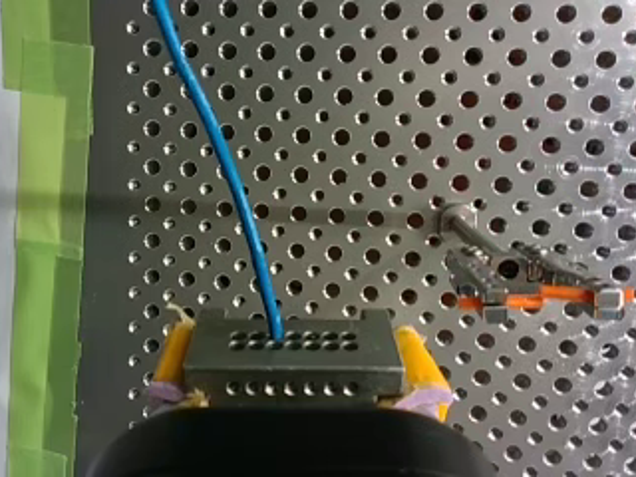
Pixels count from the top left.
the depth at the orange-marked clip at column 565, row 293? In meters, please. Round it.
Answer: 0.15
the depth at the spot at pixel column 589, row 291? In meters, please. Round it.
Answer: 0.15
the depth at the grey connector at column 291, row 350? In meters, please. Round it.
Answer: 0.12
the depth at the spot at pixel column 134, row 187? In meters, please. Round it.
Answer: 0.32
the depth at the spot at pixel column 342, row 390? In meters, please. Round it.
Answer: 0.11
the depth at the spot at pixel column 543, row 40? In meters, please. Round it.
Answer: 0.30
